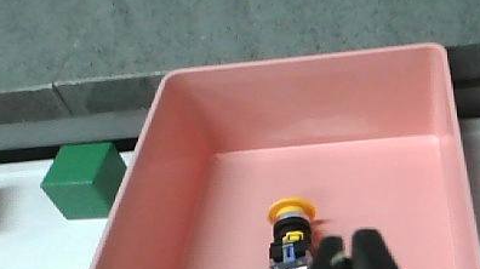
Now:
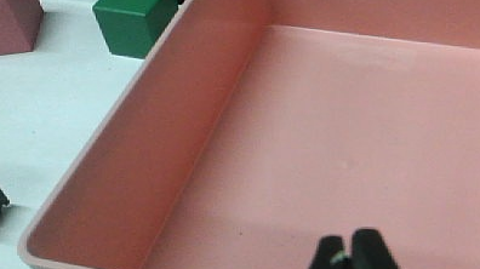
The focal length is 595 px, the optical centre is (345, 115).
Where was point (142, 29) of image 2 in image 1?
[93, 193]
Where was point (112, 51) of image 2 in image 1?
[68, 218]
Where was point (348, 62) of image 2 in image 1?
[294, 177]
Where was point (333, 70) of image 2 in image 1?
[282, 189]
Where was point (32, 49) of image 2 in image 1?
out of view
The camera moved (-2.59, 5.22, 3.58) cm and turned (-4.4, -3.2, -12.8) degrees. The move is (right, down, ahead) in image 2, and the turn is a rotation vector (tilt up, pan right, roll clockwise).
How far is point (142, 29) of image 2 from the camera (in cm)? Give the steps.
Match in image 1: (93, 193)
Lens distortion: small
Without the rotation = (93, 193) rotated by (4.4, 3.2, 12.8) degrees = (126, 94)
Disparity in y = 94 - 29 = 65 px
Pixels from centre = 94 - 115 = -21 px
Depth = (focal length * move down - pixels from centre * move ahead) / disparity = (595 * 5.22 - (-21) * 3.58) / 65 = (3105.9 - (-75.18)) / 65 = 3181.08 / 65 = 48.9 cm
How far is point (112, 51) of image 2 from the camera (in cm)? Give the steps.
Match in image 1: (68, 218)
Lens distortion: small
Without the rotation = (68, 218) rotated by (4.4, 3.2, 12.8) degrees = (98, 112)
Disparity in y = 112 - 51 = 61 px
Pixels from centre = 112 - 115 = -3 px
Depth = (focal length * move down - pixels from centre * move ahead) / disparity = (595 * 5.22 - (-3) * 3.58) / 61 = (3105.9 - (-10.74)) / 61 = 3116.64 / 61 = 51.1 cm
